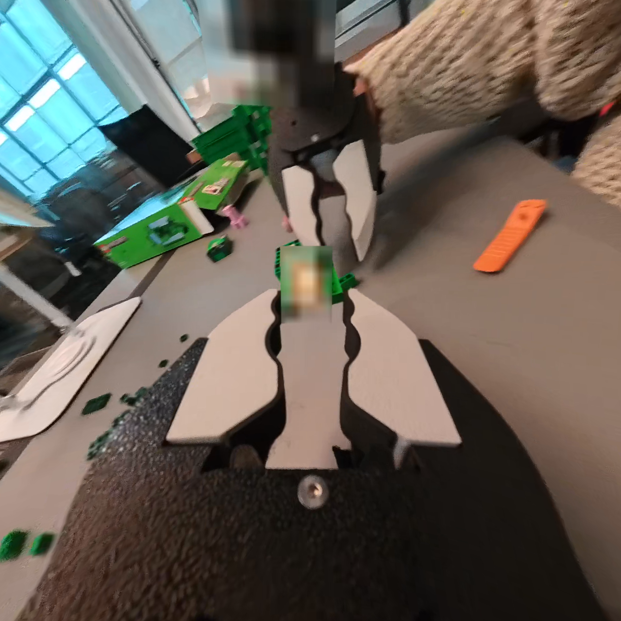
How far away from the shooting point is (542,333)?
144mm

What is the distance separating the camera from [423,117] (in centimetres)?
26.3

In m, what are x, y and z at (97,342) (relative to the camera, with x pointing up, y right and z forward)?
(-0.048, -0.321, 0.393)

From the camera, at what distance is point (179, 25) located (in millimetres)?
3123

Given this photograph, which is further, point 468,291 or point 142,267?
point 142,267

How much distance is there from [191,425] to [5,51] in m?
6.12

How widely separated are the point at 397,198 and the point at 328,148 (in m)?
0.12

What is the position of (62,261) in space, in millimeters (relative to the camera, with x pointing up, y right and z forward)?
(468, -2364, 2488)

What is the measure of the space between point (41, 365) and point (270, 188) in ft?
1.69

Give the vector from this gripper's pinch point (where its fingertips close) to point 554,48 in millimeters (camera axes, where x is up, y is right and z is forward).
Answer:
(192, 187, 56)

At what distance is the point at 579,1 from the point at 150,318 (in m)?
0.51

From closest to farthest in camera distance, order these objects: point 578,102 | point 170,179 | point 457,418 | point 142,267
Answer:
point 457,418, point 578,102, point 142,267, point 170,179

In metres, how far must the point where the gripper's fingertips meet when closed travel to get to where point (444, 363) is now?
0.08

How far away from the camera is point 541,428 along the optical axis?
0.12 meters

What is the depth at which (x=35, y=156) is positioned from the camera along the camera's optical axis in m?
4.24

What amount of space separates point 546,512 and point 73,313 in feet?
11.50

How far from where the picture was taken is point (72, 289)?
2.55 metres

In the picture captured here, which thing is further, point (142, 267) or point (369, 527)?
point (142, 267)

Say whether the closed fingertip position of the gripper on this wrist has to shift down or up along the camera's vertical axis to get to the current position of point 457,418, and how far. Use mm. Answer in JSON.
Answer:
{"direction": "down", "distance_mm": 37}

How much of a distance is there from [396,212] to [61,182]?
450.5 cm

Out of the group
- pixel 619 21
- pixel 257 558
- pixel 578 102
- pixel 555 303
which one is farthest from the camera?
pixel 578 102

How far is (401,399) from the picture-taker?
72 millimetres

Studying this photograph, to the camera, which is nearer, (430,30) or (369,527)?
(369,527)

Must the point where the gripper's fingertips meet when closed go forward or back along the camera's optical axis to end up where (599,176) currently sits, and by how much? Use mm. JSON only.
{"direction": "forward", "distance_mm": 64}

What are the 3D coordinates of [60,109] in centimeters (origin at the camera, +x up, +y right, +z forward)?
(290.8, -362.0, 377.5)

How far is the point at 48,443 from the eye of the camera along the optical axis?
27.8 cm

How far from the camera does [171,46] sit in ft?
10.69
